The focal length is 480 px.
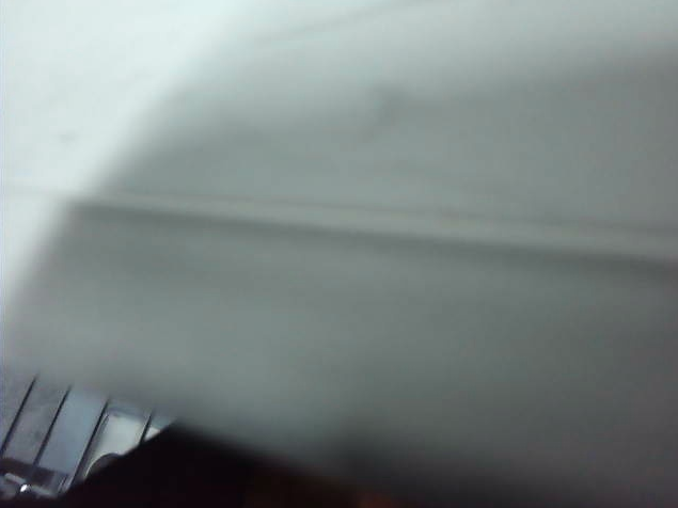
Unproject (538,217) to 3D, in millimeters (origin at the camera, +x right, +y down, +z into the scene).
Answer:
(69, -13, 166)

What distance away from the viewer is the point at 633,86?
17.1 cm

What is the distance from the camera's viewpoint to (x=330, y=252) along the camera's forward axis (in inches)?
7.57

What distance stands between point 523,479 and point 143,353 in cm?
16.1

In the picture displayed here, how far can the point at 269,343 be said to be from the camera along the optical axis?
0.177m

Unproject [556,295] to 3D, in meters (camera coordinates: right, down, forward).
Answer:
(0.068, 0.013, 0.150)

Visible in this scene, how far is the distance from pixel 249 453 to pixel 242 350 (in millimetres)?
79

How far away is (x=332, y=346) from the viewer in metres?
0.168

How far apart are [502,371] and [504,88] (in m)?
0.118

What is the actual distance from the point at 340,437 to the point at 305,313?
0.157 feet

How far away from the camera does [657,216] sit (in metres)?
0.155

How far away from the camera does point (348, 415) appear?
15.4cm

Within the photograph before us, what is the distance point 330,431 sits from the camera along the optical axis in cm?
14.9

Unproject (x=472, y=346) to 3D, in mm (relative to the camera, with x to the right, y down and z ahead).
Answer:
(42, 29, 151)

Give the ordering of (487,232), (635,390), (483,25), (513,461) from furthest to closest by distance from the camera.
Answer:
1. (483,25)
2. (487,232)
3. (635,390)
4. (513,461)

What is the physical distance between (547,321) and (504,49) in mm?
113

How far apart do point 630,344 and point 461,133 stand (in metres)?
0.101

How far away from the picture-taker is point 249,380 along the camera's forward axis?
0.105 meters

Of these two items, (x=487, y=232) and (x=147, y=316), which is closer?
(x=487, y=232)

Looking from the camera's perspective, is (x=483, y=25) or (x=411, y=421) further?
(x=483, y=25)

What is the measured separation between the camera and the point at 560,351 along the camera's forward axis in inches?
5.51

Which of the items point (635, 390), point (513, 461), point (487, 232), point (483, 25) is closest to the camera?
point (513, 461)
